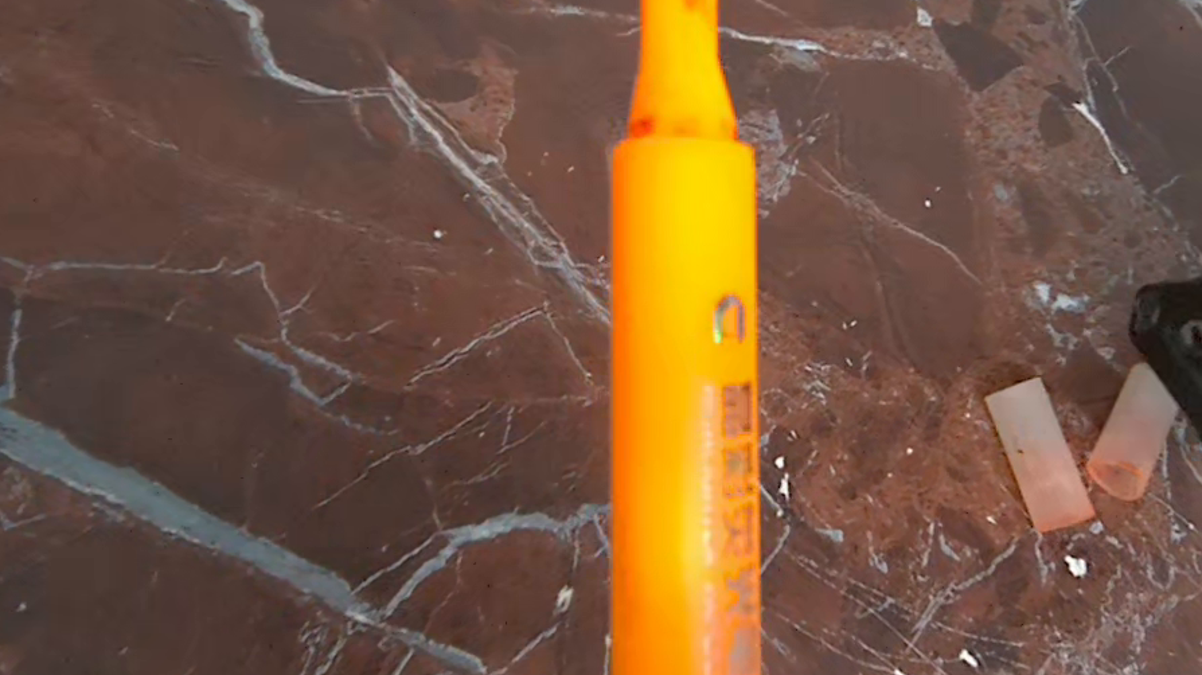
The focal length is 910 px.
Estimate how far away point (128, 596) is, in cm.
17.5
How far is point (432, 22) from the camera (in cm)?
23.5
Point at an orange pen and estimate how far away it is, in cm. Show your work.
Location: (683, 219)
Edge pixels: (612, 484), (756, 484)
Apparent size = 756 - 612 = 144 px
Real size ~ 1.3 cm
Depth = focal length * real size / apparent size = 910 * 1.3 / 144 = 8.2 cm
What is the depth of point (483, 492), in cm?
20.1
